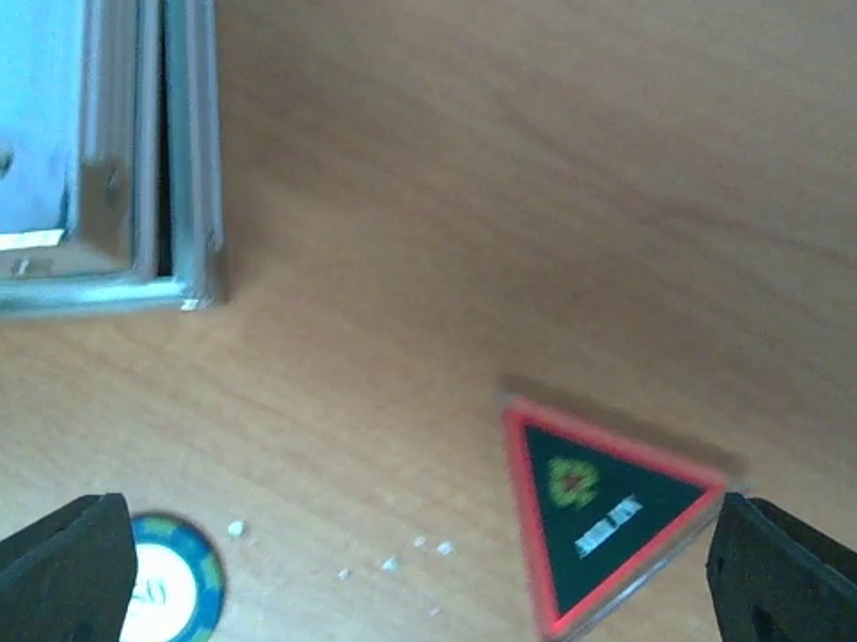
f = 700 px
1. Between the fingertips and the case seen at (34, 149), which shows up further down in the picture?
The fingertips.
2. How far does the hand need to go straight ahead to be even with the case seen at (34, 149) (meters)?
~0.033 meters.
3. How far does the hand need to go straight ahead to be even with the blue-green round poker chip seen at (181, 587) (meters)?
~0.059 meters.
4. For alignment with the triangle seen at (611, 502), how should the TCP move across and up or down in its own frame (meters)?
Right: 0.050 meters and down: 0.057 meters.
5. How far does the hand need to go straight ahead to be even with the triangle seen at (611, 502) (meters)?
~0.069 meters.
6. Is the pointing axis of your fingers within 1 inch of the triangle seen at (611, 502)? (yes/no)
No.
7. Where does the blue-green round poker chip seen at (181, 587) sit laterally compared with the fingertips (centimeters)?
Left: 6.4 centimeters.
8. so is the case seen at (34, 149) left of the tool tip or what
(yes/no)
Yes.
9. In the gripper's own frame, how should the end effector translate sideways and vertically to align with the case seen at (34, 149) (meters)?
Left: 0.060 meters and up: 0.045 meters.
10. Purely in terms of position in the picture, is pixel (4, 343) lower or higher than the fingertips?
Higher.
